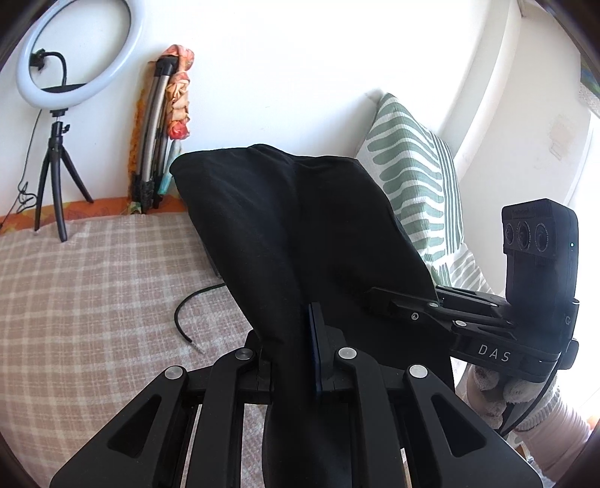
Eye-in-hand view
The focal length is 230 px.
How far away does the black pants at [300, 232] sit from the point where this was shot, in cm? Number only.
Answer: 16.0
For this photo, is the surface at [142, 305] or the surface at [323, 346] closer to the camera?
Answer: surface at [323, 346]
What's the range from the camera to the surface at [473, 198], in cm? Number only.
Answer: 102.7
How far does the camera sit from the surface at [155, 298], in cm? Number only.
Answer: 26.5
Depth reading at the surface at [243, 101], in cm? Number only.
Answer: 41.0
